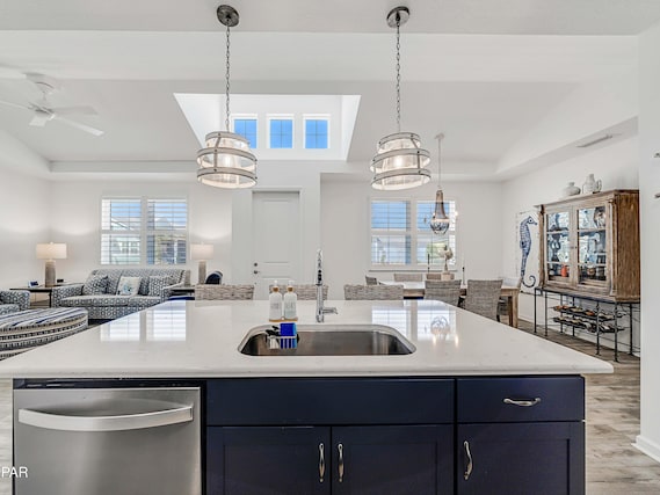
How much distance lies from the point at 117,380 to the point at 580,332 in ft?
18.3

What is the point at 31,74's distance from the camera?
127 inches

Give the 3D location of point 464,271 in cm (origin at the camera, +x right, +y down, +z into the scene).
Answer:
(242, 44, 646)

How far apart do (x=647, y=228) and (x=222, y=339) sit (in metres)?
2.53

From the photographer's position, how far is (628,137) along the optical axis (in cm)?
408

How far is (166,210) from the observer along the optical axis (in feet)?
21.1

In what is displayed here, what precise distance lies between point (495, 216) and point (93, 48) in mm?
6389

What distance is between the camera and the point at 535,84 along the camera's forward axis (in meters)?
3.98

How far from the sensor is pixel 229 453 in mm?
1119

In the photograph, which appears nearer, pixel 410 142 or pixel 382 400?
pixel 382 400

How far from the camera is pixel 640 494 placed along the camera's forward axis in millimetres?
1821

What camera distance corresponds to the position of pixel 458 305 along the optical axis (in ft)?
13.9

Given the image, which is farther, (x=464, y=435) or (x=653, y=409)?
(x=653, y=409)

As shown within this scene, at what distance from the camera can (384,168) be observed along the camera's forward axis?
2.22 m

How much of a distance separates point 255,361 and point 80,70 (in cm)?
367

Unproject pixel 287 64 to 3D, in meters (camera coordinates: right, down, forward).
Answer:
(-0.41, -1.73, 3.30)

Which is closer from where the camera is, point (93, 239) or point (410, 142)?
point (410, 142)

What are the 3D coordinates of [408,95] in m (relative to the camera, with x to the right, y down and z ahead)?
(0.91, -1.78, 4.15)

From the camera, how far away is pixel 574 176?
491 cm

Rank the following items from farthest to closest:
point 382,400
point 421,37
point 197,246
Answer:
1. point 197,246
2. point 421,37
3. point 382,400

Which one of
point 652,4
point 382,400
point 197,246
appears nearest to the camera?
point 382,400

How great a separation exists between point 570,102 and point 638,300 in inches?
90.7

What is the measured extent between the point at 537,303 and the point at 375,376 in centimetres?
536
